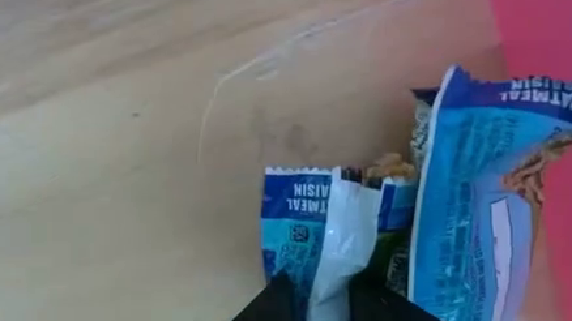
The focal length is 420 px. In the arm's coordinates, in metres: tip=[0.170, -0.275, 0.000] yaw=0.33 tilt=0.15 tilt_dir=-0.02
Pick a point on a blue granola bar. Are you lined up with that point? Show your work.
Blue granola bar: at (319, 230)
Where the gripper would land: (319, 288)
Gap right in the picture ≈ -0.003 m
Gap up in the picture ≈ 0.020 m
Picture right, in the arm's axes = (cos(yaw), sin(yaw)) = (cos(0.33), sin(0.33)) = (0.946, 0.324)
Picture up, in the arm's axes = (-sin(yaw), cos(yaw)) = (-0.324, 0.946)
Move = gap right × picture right + gap up × picture up = -0.003 × (0.946, 0.324) + 0.020 × (-0.324, 0.946) = (-0.009, 0.018) m
Target = tip + move = (0.170, -0.275) + (-0.009, 0.018) = (0.161, -0.257) m
Distance to move = √((-0.009)² + 0.018²) = 0.02012 m
Lined up (within 0.02 m)? 0.02012 ≥ 0.02, so no
